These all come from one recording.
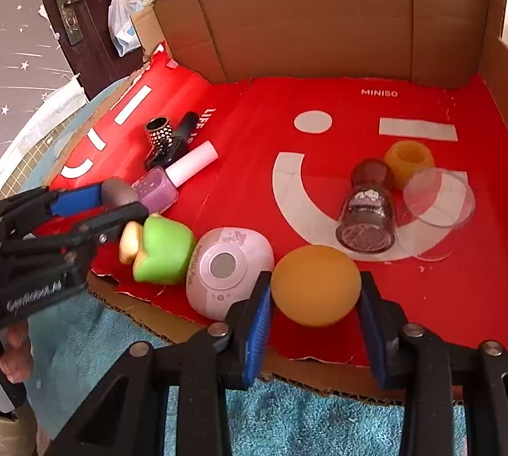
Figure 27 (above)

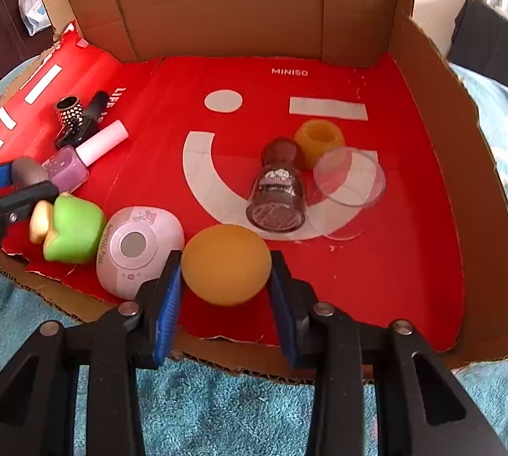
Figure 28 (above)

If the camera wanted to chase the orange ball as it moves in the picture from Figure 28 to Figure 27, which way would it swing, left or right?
right
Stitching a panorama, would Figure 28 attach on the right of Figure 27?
yes
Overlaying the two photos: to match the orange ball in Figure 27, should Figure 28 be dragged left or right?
right
